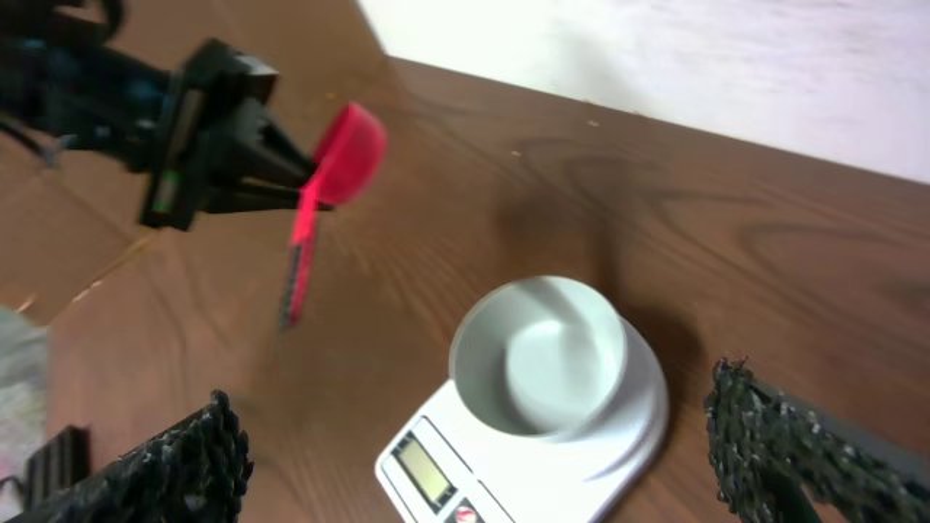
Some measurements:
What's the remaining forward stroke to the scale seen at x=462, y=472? About 17.7 cm, forward only.
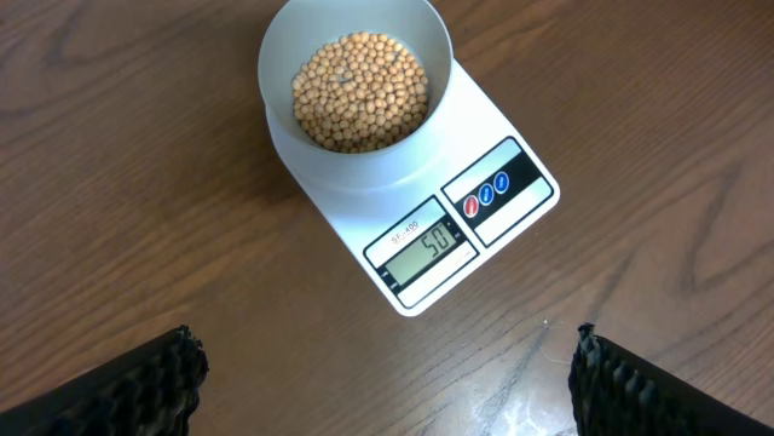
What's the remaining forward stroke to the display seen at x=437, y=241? About 17.9 cm, forward only.
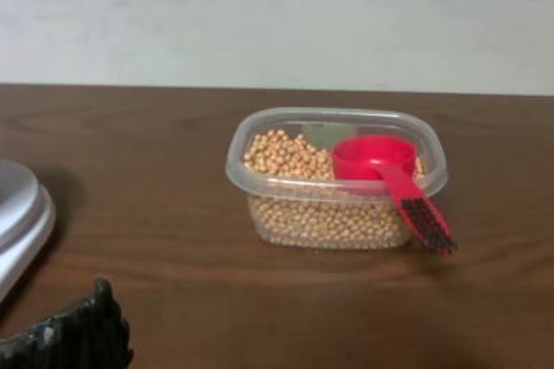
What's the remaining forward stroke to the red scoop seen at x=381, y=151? About 26.5 cm, forward only.
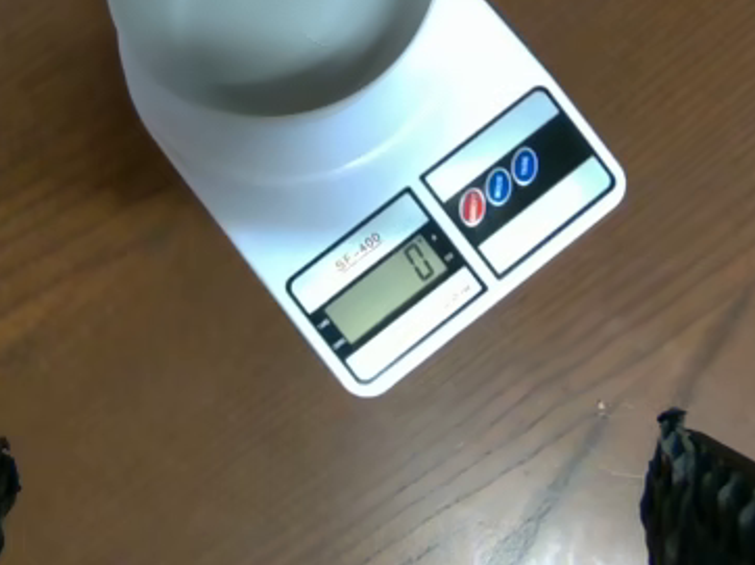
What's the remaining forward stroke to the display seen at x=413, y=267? About 17.8 cm, forward only.
